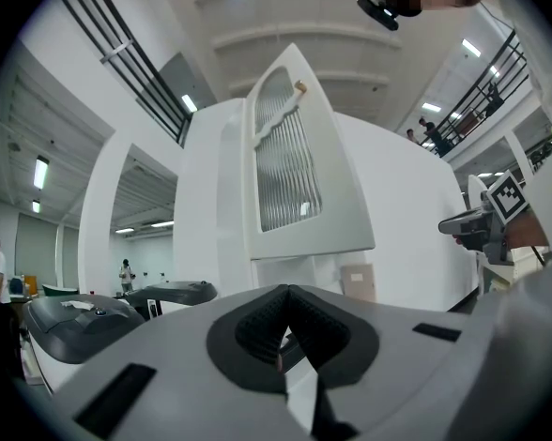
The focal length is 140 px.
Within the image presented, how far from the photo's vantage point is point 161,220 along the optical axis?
151.30 inches

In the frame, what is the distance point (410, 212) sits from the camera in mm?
1103

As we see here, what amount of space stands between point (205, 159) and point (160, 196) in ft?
6.02

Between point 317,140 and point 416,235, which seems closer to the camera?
point 317,140

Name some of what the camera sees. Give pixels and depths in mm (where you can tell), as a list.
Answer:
- door (303, 165)
- small knob (301, 86): 226 mm

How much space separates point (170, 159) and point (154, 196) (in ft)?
5.19

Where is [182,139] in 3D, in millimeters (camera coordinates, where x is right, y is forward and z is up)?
(-1564, 1930, 1318)

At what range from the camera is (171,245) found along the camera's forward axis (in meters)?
4.58

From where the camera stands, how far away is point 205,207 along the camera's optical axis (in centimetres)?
148.6

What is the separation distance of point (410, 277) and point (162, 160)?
9.767 feet

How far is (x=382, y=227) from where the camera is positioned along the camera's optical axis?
3.678 ft

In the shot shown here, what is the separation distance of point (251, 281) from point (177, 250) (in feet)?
5.01

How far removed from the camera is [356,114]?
14.829 ft

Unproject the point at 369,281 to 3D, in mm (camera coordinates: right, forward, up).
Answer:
(667, 863, -454)

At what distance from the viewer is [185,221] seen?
4.941 feet

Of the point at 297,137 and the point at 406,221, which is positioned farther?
the point at 406,221

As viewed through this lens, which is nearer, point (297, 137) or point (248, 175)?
point (297, 137)

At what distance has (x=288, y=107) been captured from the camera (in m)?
0.28
